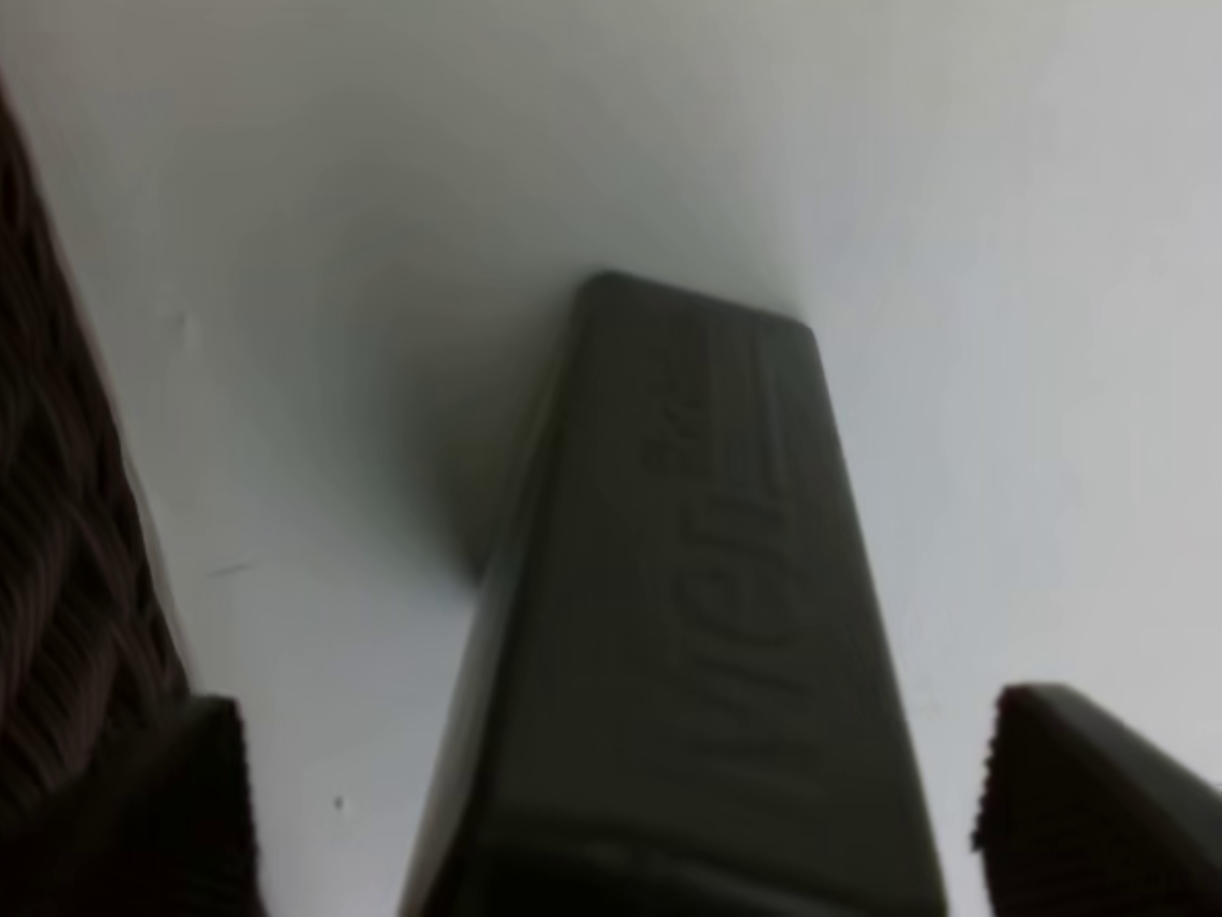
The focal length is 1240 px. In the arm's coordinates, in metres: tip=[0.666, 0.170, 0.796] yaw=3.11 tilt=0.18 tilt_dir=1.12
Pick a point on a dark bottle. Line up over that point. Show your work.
Dark bottle: pixel (690, 613)
Spot straight below the gripper: (629, 419)
Offset right in the image ≈ 0.006 m
Offset up in the image ≈ 0.023 m (measured parallel to the ground, though from here the point appears below the landing spot)
Image right, in the arm's axes = (cos(yaw), sin(yaw)) = (cos(3.11), sin(3.11)) = (-1.000, 0.032)
Image up, in the arm's axes = (-sin(yaw), cos(yaw)) = (-0.032, -1.000)
Move = offset right * image right + offset up * image up = 0.006 * (-1.000, 0.032) + 0.023 * (-0.032, -1.000) = (-0.007, -0.023) m
Goal = tip + move = (0.666, 0.170) + (-0.007, -0.023) = (0.659, 0.147) m
Length of the move = sqrt((-0.007)^2 + (-0.023)^2) = 0.024 m
Lined up before moving (within 0.02 m)? 0.024 >= 0.02, so no
